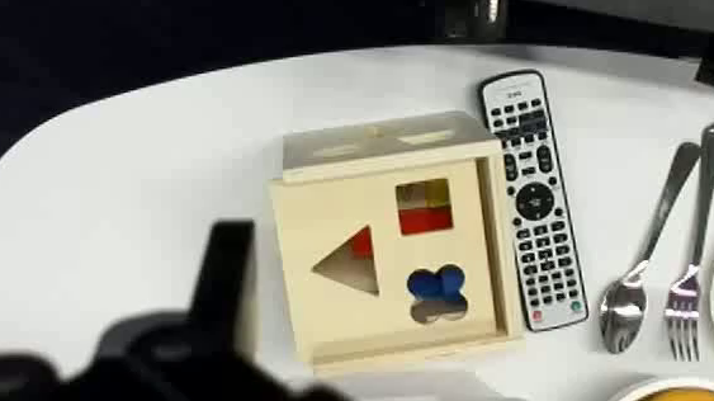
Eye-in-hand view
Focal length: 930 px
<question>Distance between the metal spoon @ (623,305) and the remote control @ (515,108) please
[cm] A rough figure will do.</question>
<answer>18 cm</answer>
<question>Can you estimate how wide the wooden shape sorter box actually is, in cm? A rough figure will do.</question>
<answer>16 cm</answer>
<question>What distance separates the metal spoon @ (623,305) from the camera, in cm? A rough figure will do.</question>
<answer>74 cm</answer>
